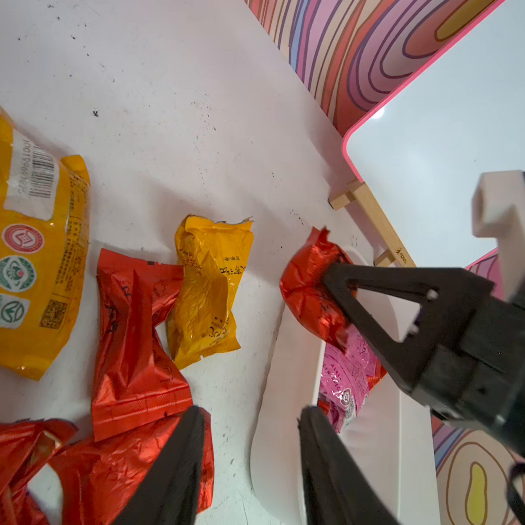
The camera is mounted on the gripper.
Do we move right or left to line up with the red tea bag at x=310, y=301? Right
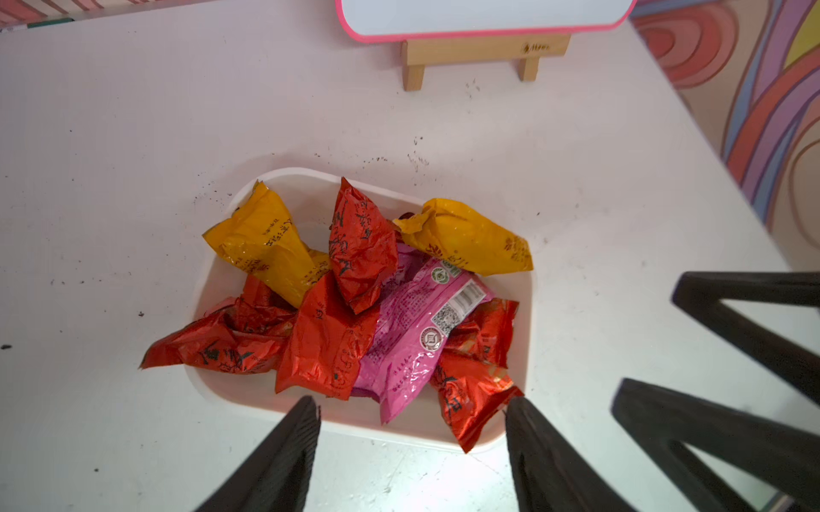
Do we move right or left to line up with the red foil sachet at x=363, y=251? Left
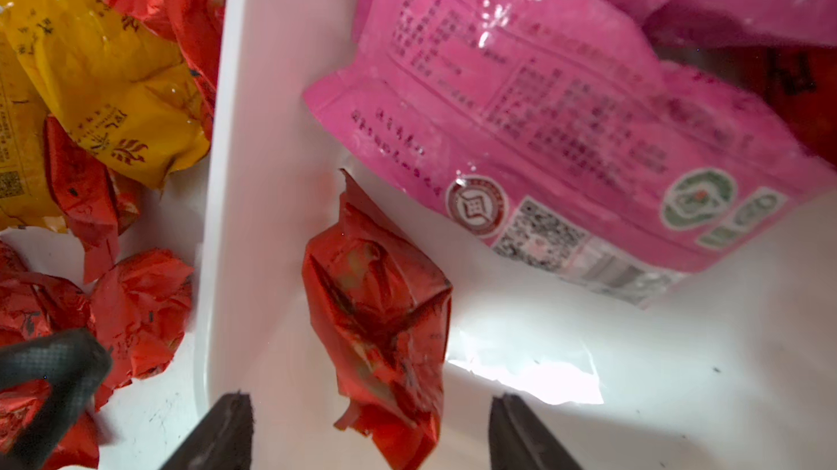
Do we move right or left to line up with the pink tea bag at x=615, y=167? Right
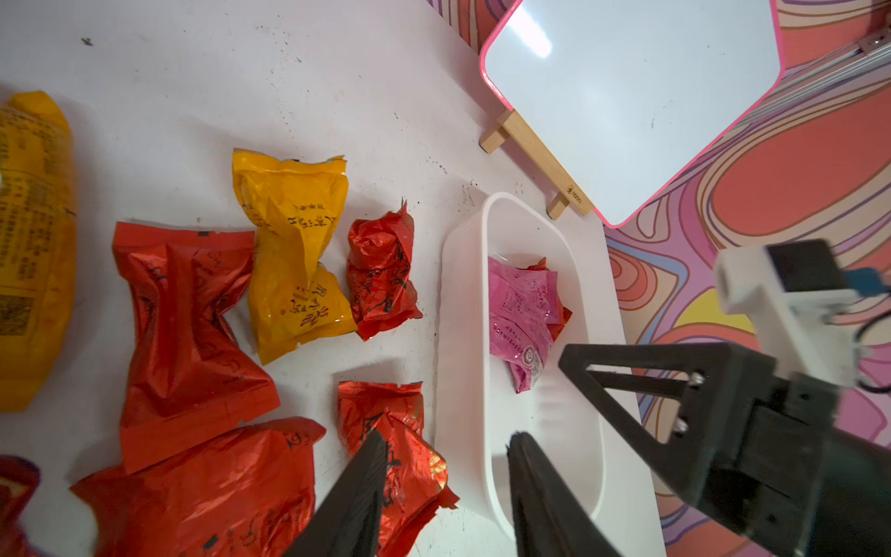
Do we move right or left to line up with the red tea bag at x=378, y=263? Left
